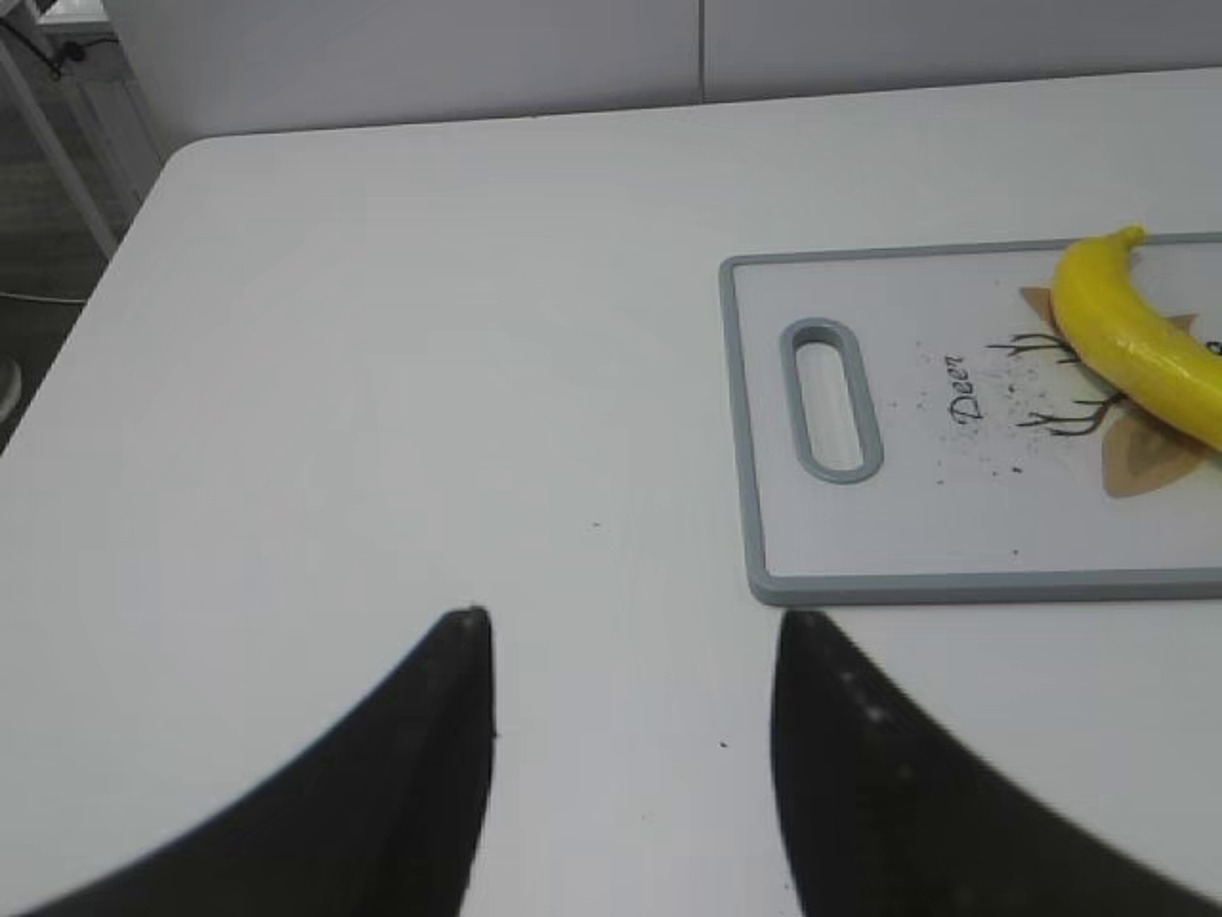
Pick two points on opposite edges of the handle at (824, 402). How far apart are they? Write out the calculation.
Real size ≈ 4.1 cm
Edge pixels: (789, 410), (869, 392)
Size in the image = √((869 - 789)² + (410 - 392)²) = 82 px
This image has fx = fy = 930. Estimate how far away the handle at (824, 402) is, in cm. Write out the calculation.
Depth = focal length × real size / size in the image = 930 × 4.1 / 82 = 46.5 cm
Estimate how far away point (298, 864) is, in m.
0.067
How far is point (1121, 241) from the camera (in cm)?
49.3
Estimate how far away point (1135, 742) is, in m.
0.347
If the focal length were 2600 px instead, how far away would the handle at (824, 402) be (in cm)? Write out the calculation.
Depth = focal length × real size / size in the image = 2600 × 4.1 / 82 = 130.0 cm
